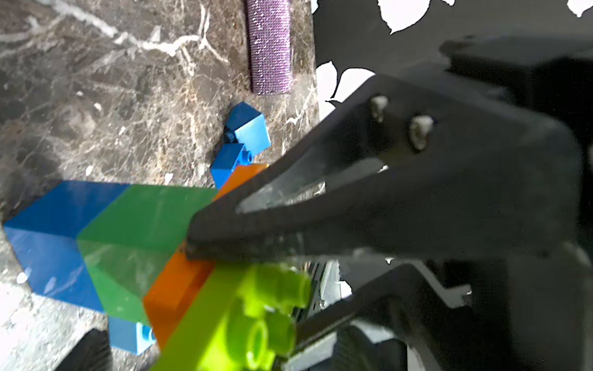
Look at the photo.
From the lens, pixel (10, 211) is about 119 millimetres away.
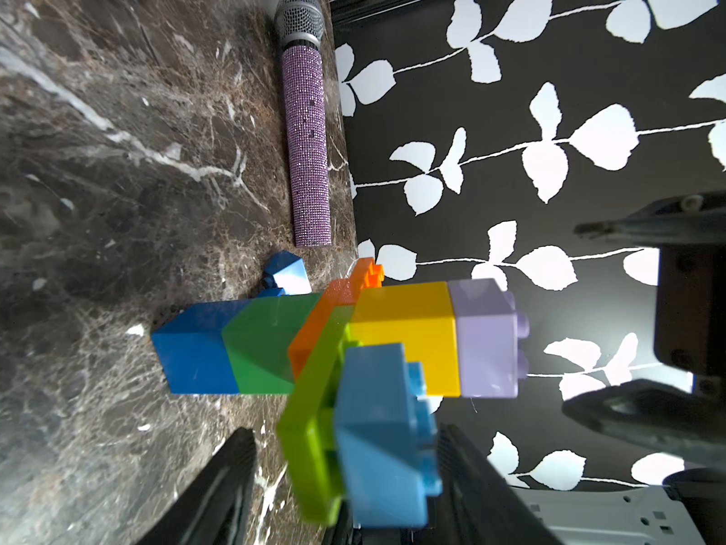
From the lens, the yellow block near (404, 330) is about 112 millimetres away.
